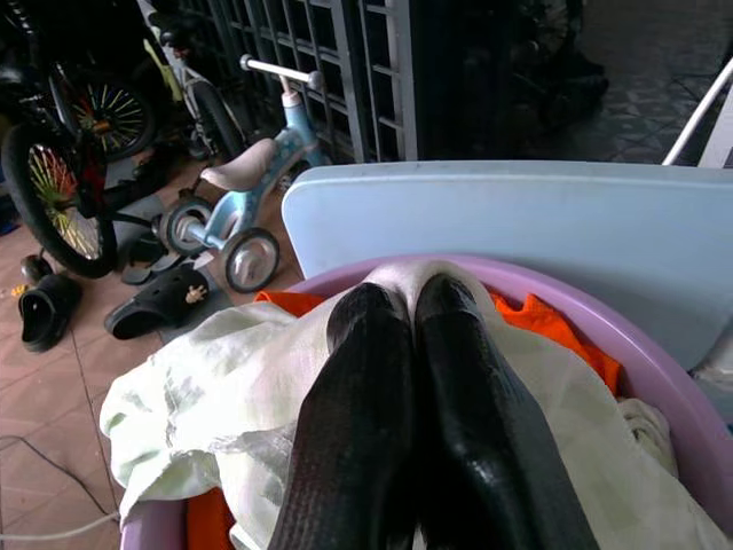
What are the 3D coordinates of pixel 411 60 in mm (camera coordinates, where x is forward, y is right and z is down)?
(1013, 95, -456)

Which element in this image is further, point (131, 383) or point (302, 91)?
point (302, 91)

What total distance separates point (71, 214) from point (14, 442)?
0.59m

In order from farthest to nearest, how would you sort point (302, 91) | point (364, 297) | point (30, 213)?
point (302, 91)
point (30, 213)
point (364, 297)

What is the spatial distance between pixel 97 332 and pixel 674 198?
50.94 inches

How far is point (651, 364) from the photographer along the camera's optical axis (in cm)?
28.0

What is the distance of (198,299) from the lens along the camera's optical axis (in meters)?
1.19

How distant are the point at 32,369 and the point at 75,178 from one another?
1.693ft

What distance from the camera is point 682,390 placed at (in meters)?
0.26

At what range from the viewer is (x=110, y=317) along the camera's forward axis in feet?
3.71

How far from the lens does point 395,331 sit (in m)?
0.07

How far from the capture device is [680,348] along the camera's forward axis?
1.250 ft

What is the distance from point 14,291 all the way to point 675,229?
1.65 meters

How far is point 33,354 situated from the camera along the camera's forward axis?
118.5cm

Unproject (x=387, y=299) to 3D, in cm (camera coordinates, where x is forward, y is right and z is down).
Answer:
(8.3, 0.4, 0.5)

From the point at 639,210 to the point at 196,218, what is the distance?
1.21m

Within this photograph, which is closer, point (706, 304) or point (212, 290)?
point (706, 304)

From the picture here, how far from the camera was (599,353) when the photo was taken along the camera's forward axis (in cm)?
30.7

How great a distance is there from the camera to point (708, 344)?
0.37 metres

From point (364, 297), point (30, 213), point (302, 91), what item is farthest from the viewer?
point (302, 91)

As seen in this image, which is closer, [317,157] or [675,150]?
[675,150]

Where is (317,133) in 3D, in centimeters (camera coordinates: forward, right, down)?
(145.3, -15.8, -42.4)

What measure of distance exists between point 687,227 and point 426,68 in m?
0.87
